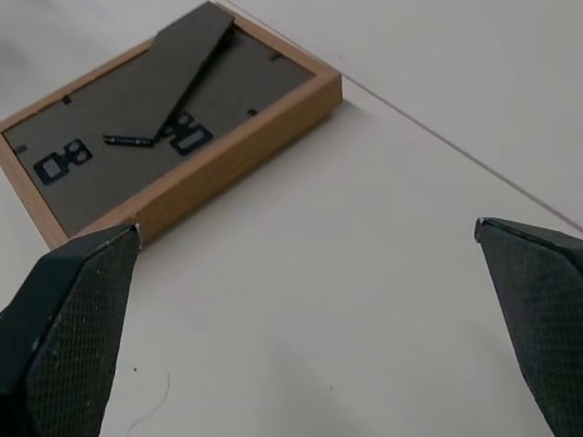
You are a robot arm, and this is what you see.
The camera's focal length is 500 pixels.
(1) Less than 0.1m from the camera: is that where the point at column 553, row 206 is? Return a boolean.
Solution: false
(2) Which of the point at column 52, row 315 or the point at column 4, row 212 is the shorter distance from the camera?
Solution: The nearer one is the point at column 52, row 315.
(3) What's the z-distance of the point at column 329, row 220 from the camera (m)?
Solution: 0.232m, roughly.
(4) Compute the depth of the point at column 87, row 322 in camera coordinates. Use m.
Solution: 0.073m.
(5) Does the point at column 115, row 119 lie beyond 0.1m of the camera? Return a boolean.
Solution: true
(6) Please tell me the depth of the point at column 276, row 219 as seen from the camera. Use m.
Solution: Its depth is about 0.237m.
